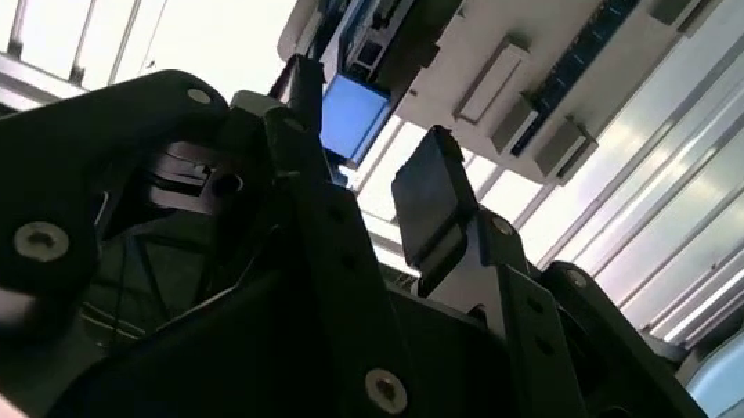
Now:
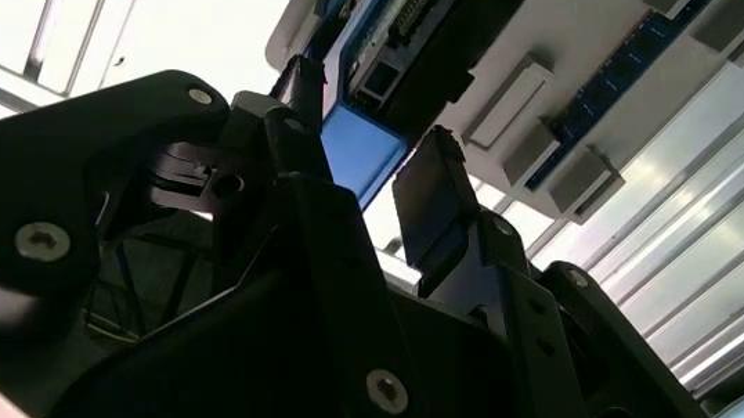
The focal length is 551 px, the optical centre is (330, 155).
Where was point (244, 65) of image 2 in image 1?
[254, 61]
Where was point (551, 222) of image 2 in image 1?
[537, 188]
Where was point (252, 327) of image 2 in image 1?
on the gripper
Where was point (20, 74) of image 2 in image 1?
[65, 79]
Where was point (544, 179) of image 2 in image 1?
[526, 145]
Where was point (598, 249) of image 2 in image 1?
[583, 212]
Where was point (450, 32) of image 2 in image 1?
[418, 14]
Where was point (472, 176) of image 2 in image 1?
[464, 150]
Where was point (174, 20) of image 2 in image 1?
[198, 25]
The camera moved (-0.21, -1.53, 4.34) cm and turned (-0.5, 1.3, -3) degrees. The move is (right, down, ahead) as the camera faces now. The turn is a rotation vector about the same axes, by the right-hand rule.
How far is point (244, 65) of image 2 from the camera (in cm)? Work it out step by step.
Match in image 1: (254, 61)
Lens distortion: small
Without the rotation = (254, 61) rotated by (0.5, -1.3, 3) degrees = (246, 52)
Disparity in y = 52 - 65 = -13 px
Pixels from centre = 52 - 155 = -103 px
Depth = (focal length * move down - pixels from centre * move ahead) / disparity = (551 * (-1.53) - (-103) * 4.34) / (-13) = (-843.03 - (-447.02)) / (-13) = -396.01 / (-13) = 30.5 cm
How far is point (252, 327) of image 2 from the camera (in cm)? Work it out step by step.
Match in image 1: it moves with the camera, so can't triangulate
Depth: about 7.3 cm
